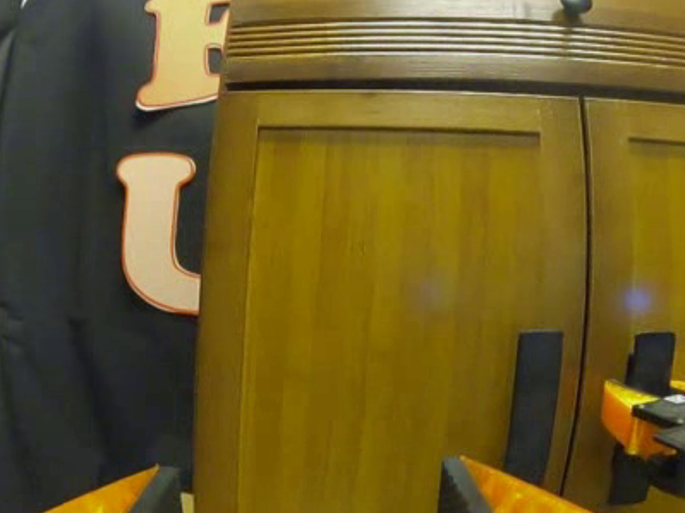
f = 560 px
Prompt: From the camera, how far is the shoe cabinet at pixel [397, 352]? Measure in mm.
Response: About 367 millimeters

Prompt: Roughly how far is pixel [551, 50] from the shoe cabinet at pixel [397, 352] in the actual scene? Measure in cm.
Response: About 27.3 centimeters

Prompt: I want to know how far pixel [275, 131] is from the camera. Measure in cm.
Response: About 37.9 centimeters

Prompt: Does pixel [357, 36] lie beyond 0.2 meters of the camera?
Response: Yep

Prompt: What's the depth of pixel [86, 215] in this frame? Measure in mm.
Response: About 1004 millimeters

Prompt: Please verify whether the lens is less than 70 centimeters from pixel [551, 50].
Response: Yep

